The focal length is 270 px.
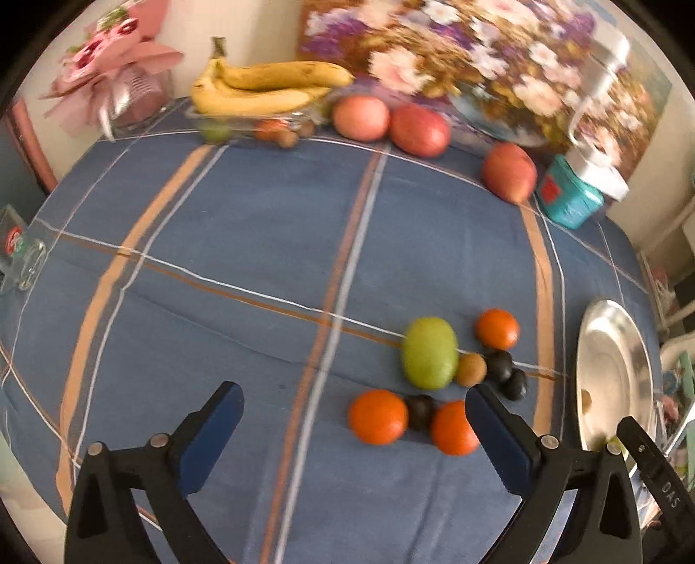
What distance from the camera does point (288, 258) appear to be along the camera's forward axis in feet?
0.708

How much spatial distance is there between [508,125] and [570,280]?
238 millimetres

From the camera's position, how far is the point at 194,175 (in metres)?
0.249

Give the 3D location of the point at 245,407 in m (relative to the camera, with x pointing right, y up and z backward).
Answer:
(-0.074, -0.071, -0.165)

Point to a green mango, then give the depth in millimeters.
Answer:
(429, 358), 165 millimeters

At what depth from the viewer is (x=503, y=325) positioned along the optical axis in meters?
0.185

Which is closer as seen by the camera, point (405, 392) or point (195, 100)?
point (405, 392)

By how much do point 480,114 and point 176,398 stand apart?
47.9 centimetres

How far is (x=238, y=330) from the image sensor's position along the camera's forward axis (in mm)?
186

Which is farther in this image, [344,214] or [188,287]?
[344,214]

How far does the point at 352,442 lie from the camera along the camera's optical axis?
165 millimetres

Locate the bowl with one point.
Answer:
(608, 347)

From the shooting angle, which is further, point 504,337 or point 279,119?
point 279,119

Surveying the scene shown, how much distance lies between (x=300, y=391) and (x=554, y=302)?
0.268 m

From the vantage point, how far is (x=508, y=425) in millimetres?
72

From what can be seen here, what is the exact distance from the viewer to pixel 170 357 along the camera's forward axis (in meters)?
0.169

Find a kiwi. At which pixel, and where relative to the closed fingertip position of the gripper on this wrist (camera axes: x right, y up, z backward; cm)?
(470, 370), offset (8.7, -1.3, -4.6)

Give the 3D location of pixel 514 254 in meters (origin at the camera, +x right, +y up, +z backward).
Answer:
(0.177, 0.055, -0.246)

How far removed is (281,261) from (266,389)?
10.4 centimetres

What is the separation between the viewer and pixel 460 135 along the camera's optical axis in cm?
31.3
